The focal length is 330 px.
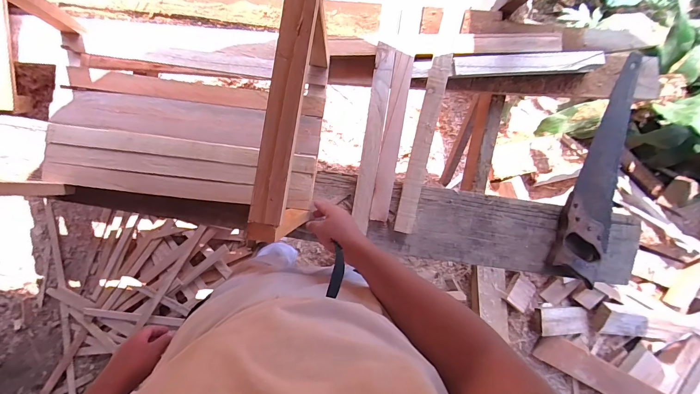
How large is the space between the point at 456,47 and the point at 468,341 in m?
0.570

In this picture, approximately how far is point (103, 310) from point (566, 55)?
5.548 ft

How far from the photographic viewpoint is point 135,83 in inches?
25.40

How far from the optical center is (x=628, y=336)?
4.297 ft

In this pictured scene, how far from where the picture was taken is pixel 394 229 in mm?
698

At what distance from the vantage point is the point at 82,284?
1312 mm

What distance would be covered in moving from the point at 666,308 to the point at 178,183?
176.1 centimetres

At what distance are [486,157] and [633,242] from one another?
36.0cm

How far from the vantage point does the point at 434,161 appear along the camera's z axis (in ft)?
3.936

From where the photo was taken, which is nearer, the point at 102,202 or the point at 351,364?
the point at 351,364

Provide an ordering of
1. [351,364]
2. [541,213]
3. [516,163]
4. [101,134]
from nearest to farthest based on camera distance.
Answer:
[351,364] < [101,134] < [541,213] < [516,163]

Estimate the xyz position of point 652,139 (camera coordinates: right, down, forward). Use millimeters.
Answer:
(1069, -203, 1173)

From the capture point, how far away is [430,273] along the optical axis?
4.362 ft

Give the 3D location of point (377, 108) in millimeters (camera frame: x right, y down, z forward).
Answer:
(55, -179, 674)

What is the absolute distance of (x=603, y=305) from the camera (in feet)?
4.254

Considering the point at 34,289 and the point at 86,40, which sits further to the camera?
the point at 34,289

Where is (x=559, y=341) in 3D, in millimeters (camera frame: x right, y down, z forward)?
(812, 563, 1289)

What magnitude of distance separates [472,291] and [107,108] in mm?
1273

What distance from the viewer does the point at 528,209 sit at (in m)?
0.723

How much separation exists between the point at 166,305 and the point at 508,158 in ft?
4.614

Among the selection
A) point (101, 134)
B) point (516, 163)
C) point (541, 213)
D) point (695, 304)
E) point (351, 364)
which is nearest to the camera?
point (351, 364)

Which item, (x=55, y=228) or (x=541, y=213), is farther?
(x=55, y=228)

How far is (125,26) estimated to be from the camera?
2.230ft
